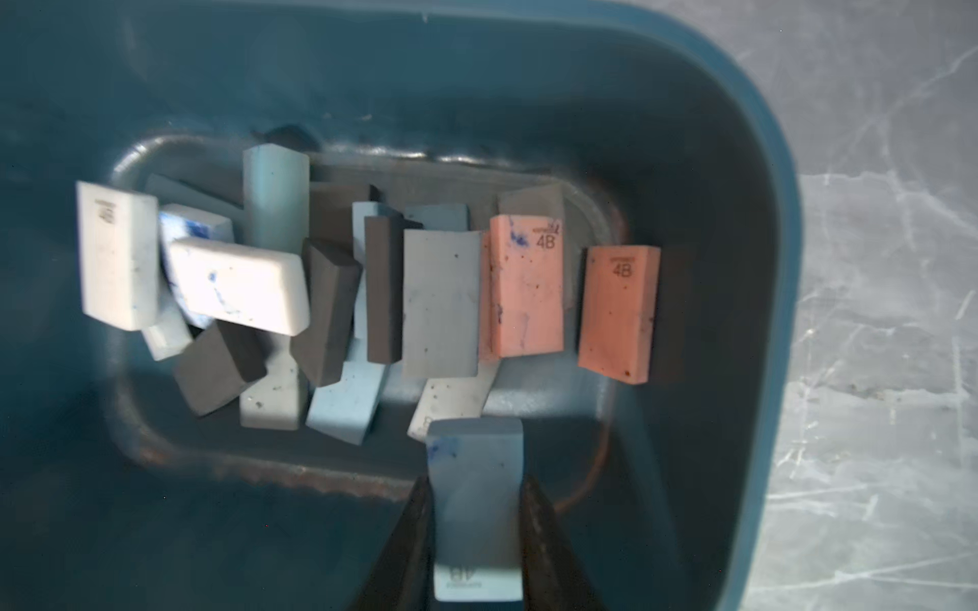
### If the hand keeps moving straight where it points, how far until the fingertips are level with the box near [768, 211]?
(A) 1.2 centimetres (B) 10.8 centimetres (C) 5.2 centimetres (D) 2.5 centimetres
A

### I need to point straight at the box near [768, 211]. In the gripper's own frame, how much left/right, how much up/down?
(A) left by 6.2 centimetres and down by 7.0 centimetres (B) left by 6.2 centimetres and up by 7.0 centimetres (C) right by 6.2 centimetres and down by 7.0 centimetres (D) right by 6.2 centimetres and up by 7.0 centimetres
D

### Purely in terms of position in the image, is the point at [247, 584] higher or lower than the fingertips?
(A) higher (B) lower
B

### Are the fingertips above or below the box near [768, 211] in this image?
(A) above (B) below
B

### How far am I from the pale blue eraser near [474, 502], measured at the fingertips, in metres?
0.008 metres

